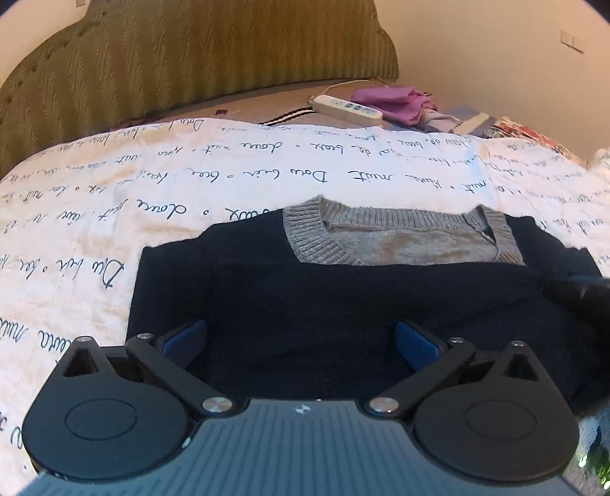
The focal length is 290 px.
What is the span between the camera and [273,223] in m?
0.195

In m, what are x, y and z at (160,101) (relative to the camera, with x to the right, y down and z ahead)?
(-0.372, -0.410, 0.602)

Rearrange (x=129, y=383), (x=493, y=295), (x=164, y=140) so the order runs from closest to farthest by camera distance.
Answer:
(x=129, y=383) < (x=493, y=295) < (x=164, y=140)

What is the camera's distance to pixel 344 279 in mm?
142

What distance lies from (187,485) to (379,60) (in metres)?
1.742

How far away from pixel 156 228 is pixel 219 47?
29.53 inches

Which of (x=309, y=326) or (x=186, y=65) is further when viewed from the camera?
(x=186, y=65)

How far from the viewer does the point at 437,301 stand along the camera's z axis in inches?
5.42

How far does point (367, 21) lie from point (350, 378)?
1573 mm

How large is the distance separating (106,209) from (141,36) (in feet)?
1.960

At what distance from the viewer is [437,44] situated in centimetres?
123.3

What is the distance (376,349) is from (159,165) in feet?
0.903

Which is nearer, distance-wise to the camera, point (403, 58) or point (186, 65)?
point (186, 65)

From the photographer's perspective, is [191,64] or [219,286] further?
[191,64]

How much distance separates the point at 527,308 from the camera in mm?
138

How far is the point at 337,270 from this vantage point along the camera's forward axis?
0.146m

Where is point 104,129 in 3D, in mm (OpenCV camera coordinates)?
(-481, -312, 519)

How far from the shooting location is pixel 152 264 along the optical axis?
15.4 centimetres

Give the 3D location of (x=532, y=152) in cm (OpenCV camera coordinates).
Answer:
(46.1, -20.7, 39.6)

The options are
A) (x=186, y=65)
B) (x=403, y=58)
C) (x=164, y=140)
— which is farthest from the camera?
(x=403, y=58)

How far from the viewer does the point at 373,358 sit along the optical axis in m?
0.120

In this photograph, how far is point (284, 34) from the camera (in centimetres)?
77.3

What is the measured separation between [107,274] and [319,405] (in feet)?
0.539
